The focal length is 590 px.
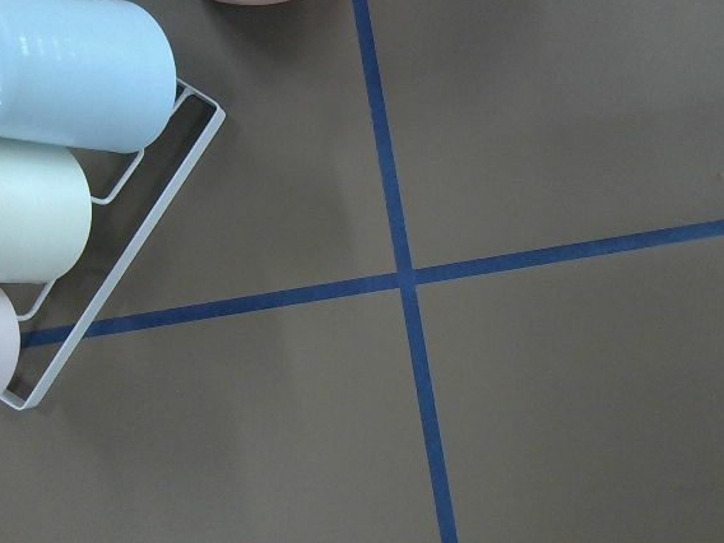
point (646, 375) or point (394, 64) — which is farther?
point (394, 64)

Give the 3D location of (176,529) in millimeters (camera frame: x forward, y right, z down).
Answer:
(367, -114, 159)

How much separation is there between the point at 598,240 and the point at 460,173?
3.75 inches

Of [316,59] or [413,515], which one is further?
[316,59]

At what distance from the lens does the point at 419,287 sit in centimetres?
37.0

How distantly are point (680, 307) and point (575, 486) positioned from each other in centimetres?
12.6

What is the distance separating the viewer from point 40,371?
0.38 m

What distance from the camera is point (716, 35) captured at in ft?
1.22

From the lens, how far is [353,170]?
0.38 metres

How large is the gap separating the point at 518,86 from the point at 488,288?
0.13 metres

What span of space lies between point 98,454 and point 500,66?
1.156ft

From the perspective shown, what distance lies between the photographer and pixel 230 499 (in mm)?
367

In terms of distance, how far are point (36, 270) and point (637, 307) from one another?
334 millimetres

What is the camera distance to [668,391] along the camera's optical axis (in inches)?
13.99

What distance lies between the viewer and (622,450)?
1.162 ft

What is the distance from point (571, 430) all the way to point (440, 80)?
234 millimetres

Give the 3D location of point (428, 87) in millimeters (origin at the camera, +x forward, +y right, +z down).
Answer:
(380, 43, -118)

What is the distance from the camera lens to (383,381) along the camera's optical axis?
14.44 inches

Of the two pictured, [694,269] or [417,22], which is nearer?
[694,269]

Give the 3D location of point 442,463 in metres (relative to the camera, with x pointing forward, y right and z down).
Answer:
(0.360, 0.049, 0.117)

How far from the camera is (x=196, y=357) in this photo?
0.38 m
